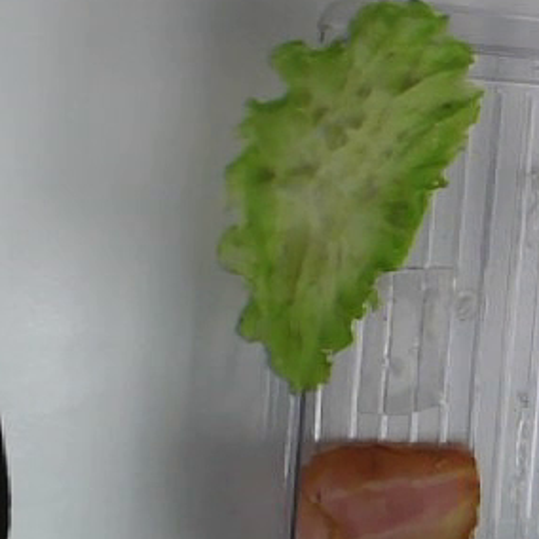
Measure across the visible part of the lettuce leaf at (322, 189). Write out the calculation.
Physical span ≈ 9.9 cm
Endpoints: (246, 338), (420, 1)
Span in pixels = √((420 − 246)² + (338 − 1)²) = 379 px
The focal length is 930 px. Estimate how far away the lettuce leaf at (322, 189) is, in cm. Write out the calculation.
Distance = focal length × physical span ÷ span in pixels = 930 × 9.9 ÷ 379 = 24.3 cm
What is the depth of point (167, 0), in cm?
29.6
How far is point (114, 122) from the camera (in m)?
0.295
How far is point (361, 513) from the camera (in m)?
0.318
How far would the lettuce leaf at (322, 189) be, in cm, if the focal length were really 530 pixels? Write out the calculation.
Distance = focal length × physical span ÷ span in pixels = 530 × 9.9 ÷ 379 = 13.8 cm
